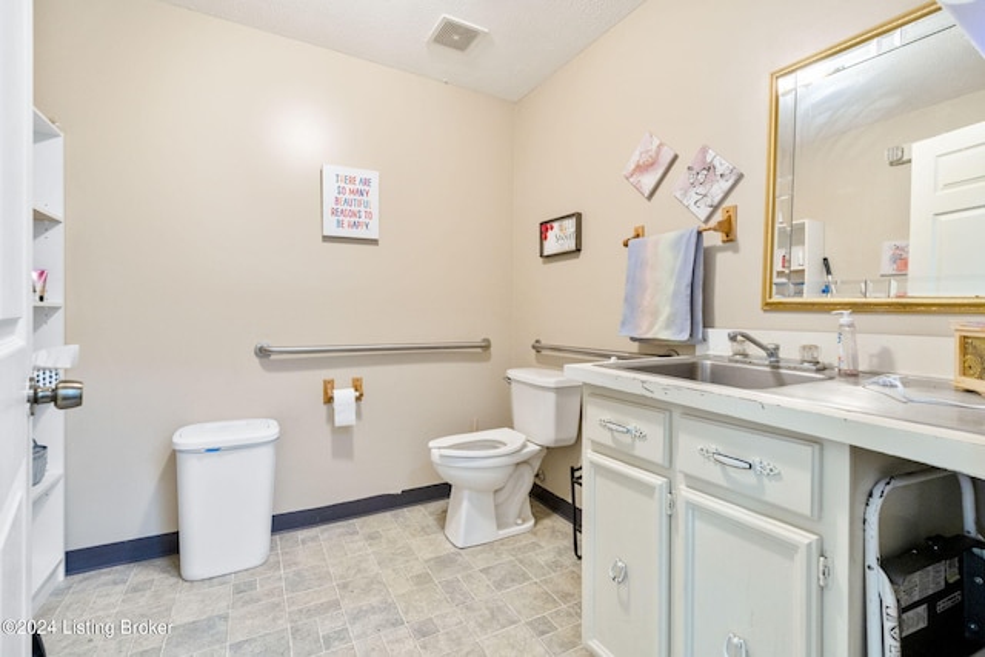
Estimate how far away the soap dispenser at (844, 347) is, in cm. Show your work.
Opposite edges: (844, 310), (848, 376)
True size ≈ 17.4 cm
Size in pixels = √((848 - 844)² + (376 - 310)²) = 66 px
Focal length ≈ 440 px
Distance from the camera = focal length × true size / size in pixels = 440 × 17.4 / 66 = 116.0 cm
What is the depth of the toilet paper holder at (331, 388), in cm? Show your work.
Opposite edges: (322, 391), (363, 389)
True size ≈ 20.1 cm
Size in pixels = √((363 - 322)² + (391 - 389)²) = 41 px
Distance from the camera = focal length × true size / size in pixels = 440 × 20.1 / 41 = 215.7 cm
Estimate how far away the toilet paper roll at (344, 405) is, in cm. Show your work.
Opposite edges: (345, 388), (343, 427)
True size ≈ 18.7 cm
Size in pixels = √((345 - 343)² + (427 - 388)²) = 39 px
Distance from the camera = focal length × true size / size in pixels = 440 × 18.7 / 39 = 211.0 cm
